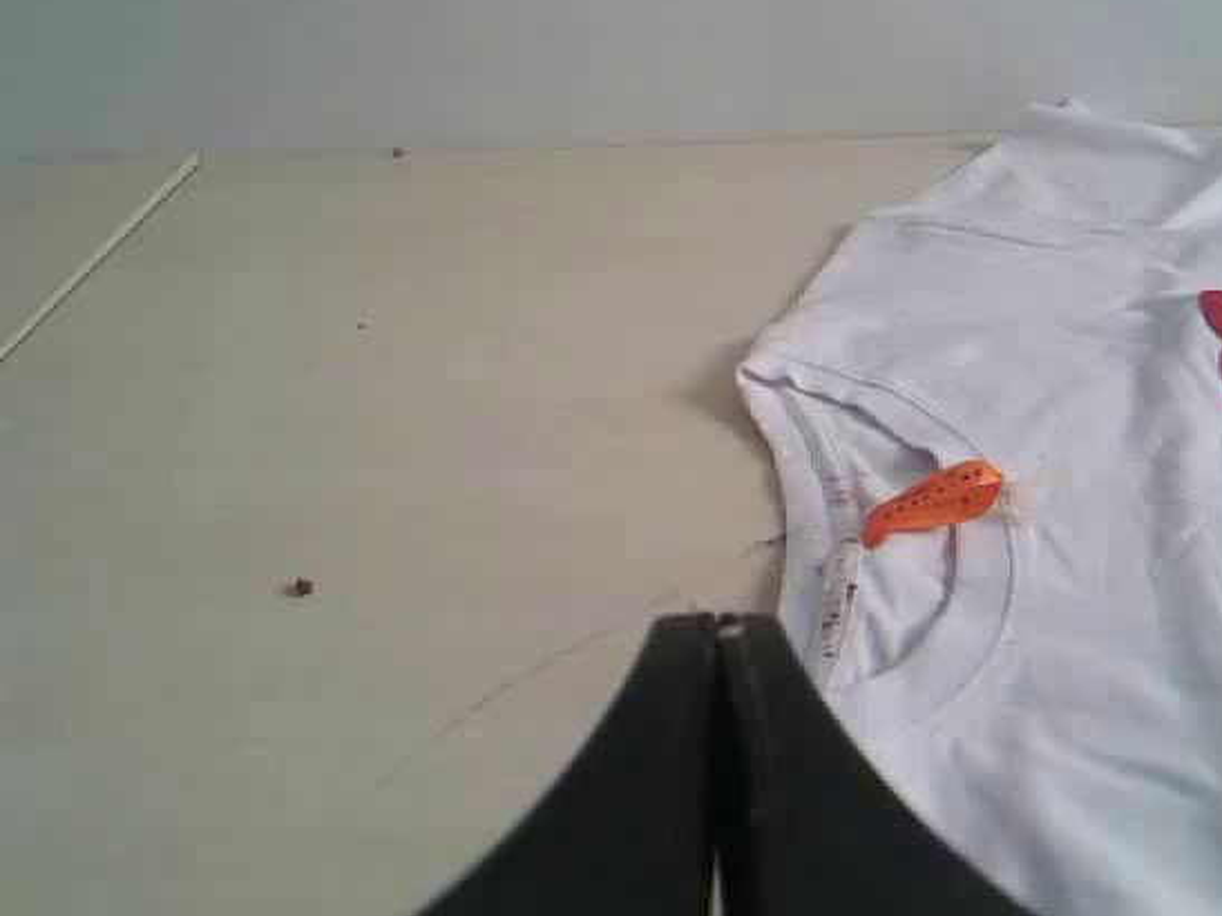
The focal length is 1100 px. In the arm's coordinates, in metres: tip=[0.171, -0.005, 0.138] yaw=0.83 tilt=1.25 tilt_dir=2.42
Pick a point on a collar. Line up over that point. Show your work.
Collar: pixel (832, 564)
Spot straight below the gripper: below the picture
Error right in the picture ≈ 0.030 m
Error up in the picture ≈ 0.176 m
Picture right, in the arm's axes = (cos(yaw), sin(yaw)) = (cos(0.83), sin(0.83)) = (0.675, 0.738)
Picture up, in the arm's axes = (-sin(yaw), cos(yaw)) = (-0.738, 0.675)
Move = error right · picture right + error up · picture up = 0.030 · (0.675, 0.738) + 0.176 · (-0.738, 0.675) = (-0.110, 0.141) m
Target = tip + move = (0.171, -0.005) + (-0.110, 0.141) = (0.061, 0.136) m
Length of the move = √((-0.110)² + 0.141²) = 0.179 m
Lined up already (within 0.02 m)? 0.179 ≥ 0.02, so no
